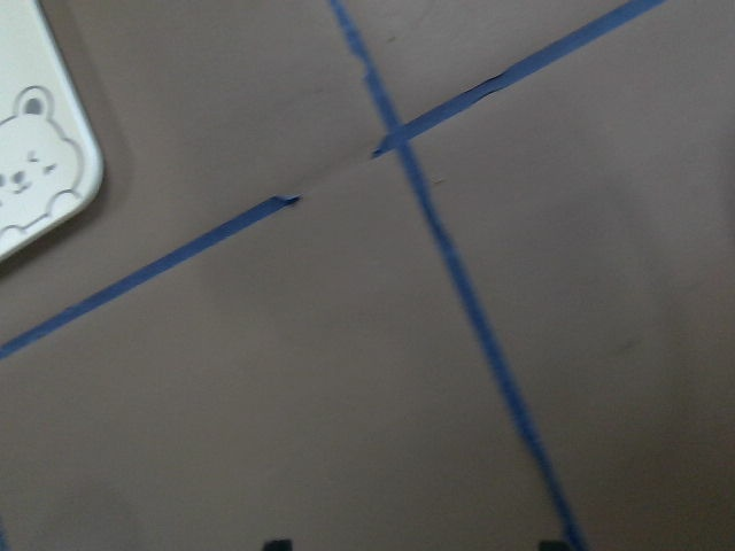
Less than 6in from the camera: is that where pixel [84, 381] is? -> No
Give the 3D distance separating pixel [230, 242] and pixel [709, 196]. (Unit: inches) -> 11.4
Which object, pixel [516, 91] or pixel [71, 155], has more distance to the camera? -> pixel [71, 155]
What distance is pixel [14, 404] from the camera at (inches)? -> 15.9
